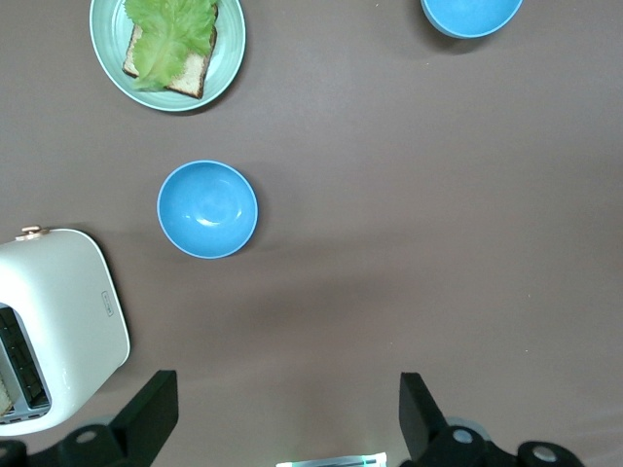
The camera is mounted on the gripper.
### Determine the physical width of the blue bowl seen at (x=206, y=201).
roughly 13.4 centimeters

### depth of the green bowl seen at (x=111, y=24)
49.6 centimeters.

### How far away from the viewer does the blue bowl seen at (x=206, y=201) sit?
About 55.1 centimeters.

